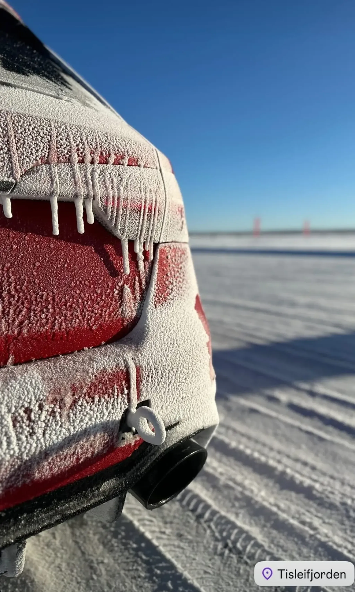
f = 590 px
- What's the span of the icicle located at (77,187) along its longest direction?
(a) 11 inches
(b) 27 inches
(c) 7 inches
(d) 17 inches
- c
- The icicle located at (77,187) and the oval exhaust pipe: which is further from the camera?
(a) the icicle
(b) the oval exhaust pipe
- b
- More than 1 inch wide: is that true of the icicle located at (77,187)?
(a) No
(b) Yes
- a
